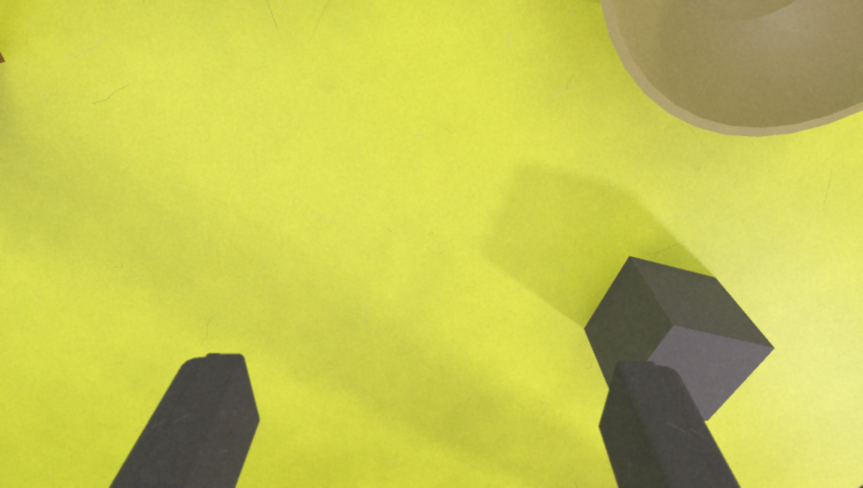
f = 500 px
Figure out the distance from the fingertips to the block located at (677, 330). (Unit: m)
About 0.124 meters.

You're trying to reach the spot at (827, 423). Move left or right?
Right.

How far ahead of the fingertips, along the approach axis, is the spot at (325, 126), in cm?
About 10.8 centimeters.

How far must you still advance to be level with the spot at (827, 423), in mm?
About 125 millimeters.

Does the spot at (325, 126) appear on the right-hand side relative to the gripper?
No.

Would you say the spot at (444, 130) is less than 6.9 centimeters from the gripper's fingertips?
No.

